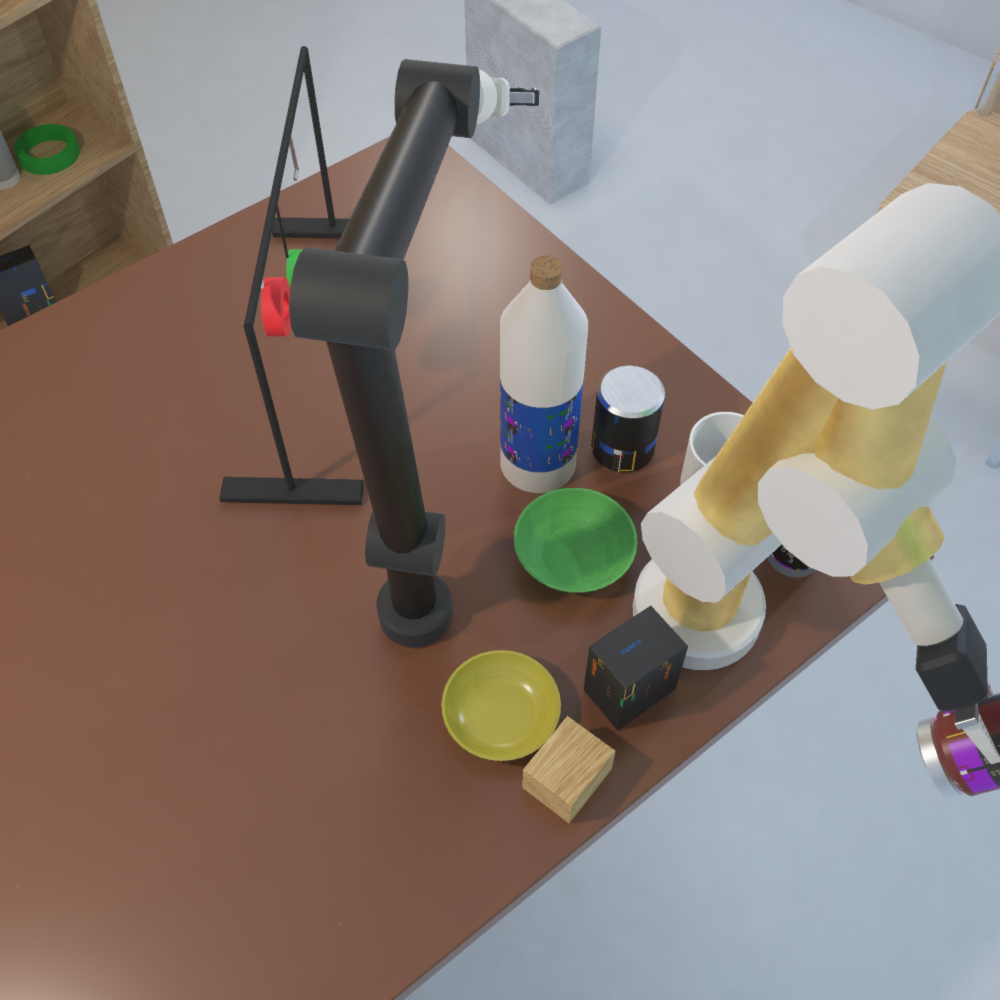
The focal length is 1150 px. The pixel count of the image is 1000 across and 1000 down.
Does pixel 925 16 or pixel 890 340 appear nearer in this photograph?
pixel 890 340

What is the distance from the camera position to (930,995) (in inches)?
71.31

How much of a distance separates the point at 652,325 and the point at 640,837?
0.936 m

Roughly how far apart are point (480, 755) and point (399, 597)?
0.175 metres

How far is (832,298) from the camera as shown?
2.353 ft

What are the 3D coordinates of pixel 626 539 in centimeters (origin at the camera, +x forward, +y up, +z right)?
(125.0, -4.3, 13.7)

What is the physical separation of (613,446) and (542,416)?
126mm

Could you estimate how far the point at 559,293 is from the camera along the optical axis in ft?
3.600

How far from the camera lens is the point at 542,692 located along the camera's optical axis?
116.1 cm

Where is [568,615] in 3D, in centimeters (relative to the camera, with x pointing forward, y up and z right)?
(122.5, -12.3, 7.3)

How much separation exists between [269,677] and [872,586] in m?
0.648

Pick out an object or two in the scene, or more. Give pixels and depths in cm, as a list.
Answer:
- block (568, 769): 107.8 cm
- can (627, 418): 124.1 cm

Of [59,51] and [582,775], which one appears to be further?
[59,51]

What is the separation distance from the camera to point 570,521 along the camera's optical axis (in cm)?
128.3

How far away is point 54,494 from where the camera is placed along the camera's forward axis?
131.4 centimetres

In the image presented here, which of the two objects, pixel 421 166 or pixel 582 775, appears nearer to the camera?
pixel 421 166

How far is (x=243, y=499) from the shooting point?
1.299 metres

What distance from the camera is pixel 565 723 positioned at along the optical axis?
43.47 inches
